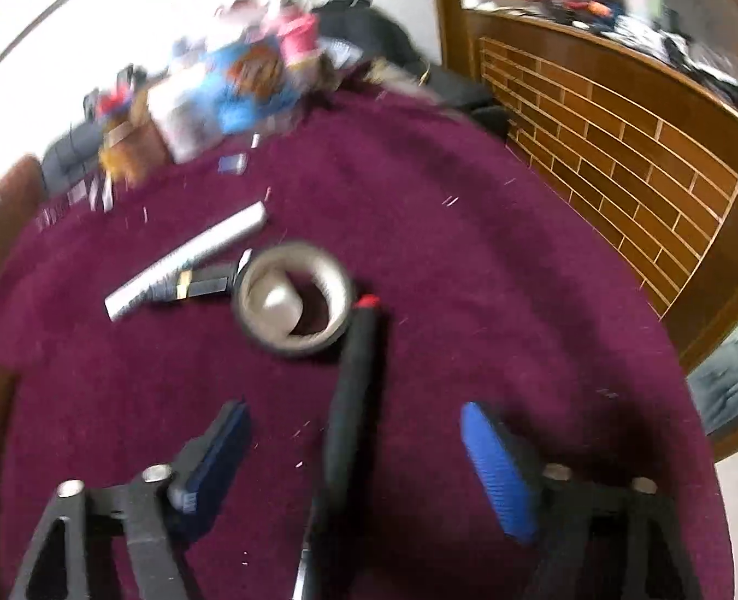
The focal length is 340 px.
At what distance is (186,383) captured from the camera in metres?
0.165

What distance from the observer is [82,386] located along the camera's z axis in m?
0.172

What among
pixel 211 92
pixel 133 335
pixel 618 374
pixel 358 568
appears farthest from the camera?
pixel 211 92

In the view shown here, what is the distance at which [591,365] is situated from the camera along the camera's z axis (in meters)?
0.134

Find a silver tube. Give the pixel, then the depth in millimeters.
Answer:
(193, 256), 217 millimeters

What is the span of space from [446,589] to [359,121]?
1.182ft

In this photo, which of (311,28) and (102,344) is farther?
(311,28)

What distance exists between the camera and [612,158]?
0.563 meters

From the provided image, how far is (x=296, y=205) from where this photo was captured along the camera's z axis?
0.249 meters

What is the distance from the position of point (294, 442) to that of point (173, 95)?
0.406 meters

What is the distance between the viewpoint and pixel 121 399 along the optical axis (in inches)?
6.42

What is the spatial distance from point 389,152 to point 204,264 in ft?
0.578

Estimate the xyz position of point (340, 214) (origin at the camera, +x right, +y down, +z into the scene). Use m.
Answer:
(-0.020, -0.061, 0.234)

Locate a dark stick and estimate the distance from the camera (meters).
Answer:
(198, 286), 0.188 meters

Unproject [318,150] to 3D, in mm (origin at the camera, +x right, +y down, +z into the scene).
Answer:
(-47, -143, 297)

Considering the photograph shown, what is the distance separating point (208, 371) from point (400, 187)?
183 mm

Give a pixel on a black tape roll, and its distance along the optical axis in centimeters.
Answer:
[294, 299], 16.7 centimeters

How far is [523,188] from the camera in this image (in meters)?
0.195

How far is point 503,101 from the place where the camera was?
88.9 cm

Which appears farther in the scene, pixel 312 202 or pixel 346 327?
pixel 312 202
